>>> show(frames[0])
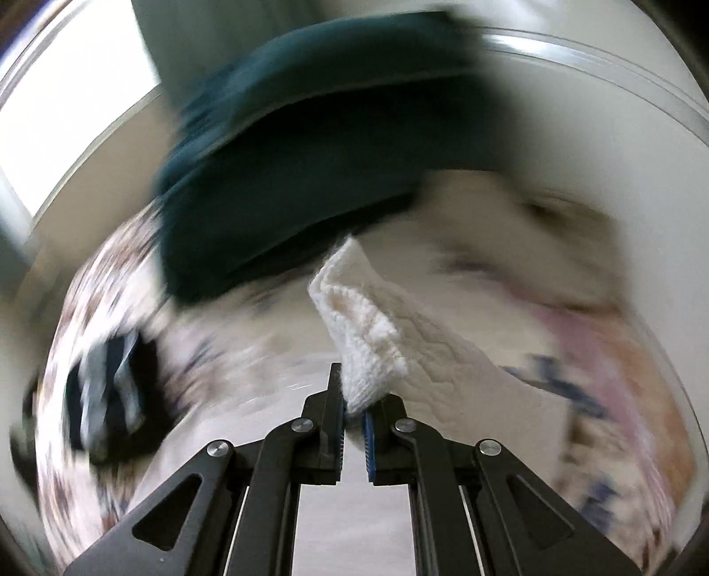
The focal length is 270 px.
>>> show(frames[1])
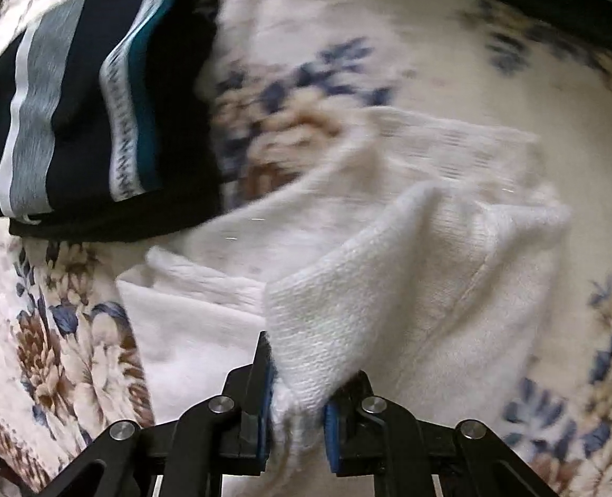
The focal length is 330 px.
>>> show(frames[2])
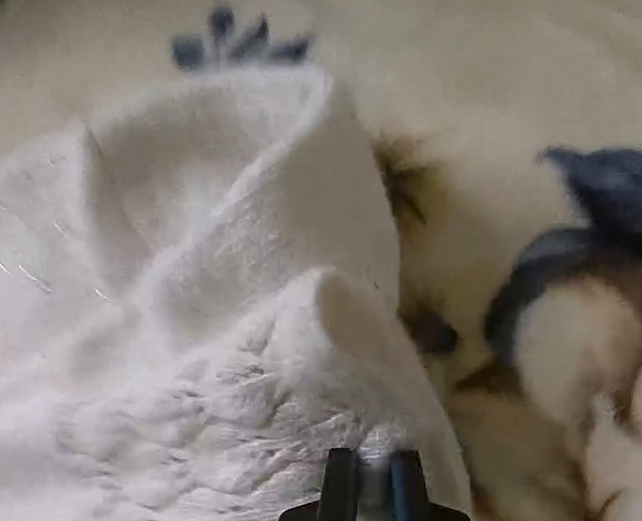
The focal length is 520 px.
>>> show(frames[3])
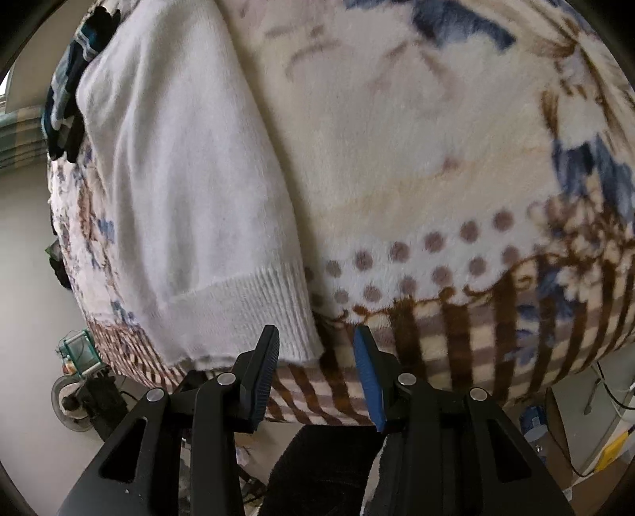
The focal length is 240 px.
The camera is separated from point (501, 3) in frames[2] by 171 millimetres.
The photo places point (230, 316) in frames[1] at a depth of 237 millimetres.
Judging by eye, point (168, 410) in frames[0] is 357 millimetres from the camera.
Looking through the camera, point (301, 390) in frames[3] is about 238 millimetres away.
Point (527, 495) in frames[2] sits 136 millimetres from the camera.
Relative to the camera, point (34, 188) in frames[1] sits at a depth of 210 millimetres.
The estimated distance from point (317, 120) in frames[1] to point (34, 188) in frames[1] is 255 millimetres.
